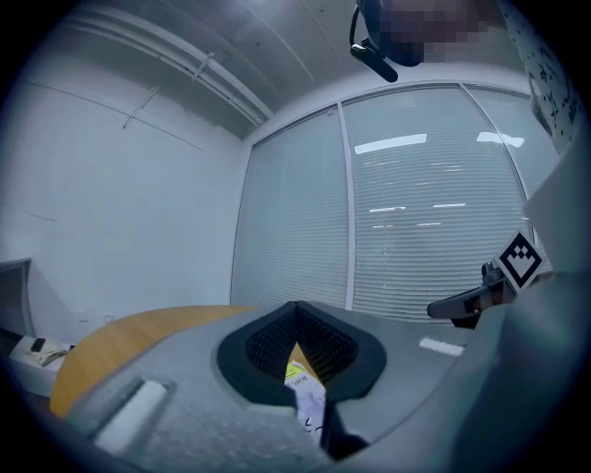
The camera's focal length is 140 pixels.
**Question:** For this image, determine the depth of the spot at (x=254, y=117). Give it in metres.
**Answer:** 1.483

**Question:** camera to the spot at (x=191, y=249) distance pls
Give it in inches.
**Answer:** 43.9

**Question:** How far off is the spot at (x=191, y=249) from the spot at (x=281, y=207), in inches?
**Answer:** 36.1

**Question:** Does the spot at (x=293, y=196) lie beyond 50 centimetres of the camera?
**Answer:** Yep.

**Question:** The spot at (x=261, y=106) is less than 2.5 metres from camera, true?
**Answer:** Yep.

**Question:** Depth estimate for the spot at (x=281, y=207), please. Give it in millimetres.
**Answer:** 1080

